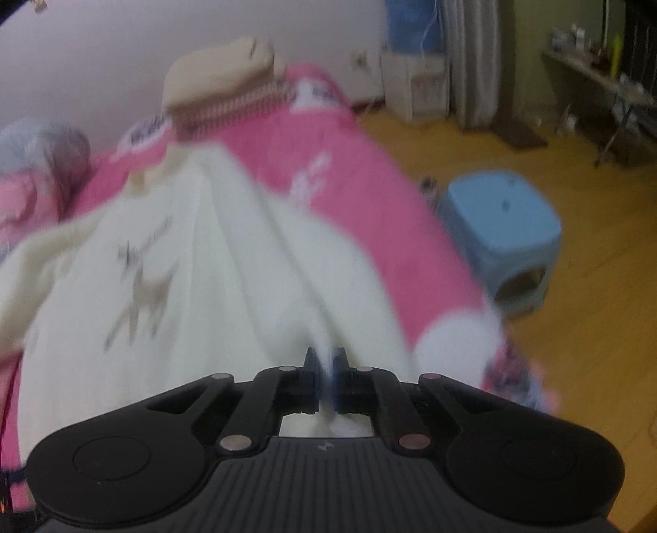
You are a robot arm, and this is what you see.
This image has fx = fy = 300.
Can you tell if the spot at pixel (421, 69) is more than 18 inches away from the camera?
yes
Farther one, the spot at pixel (210, 393) or the spot at pixel (179, 147)? Use a full sentence.
Of the spot at pixel (210, 393) and the spot at pixel (179, 147), the one with the larger depth is the spot at pixel (179, 147).
Estimate the distance between the camera and the spot at pixel (134, 284). Use a full sentence.
Measured from the camera, the spot at pixel (134, 284) is 11.9 inches away.
Estimate how far from the lens the spot at pixel (523, 83) is. Use a full sentence.
In camera coordinates, the spot at pixel (523, 83) has a depth of 41.3 inches.
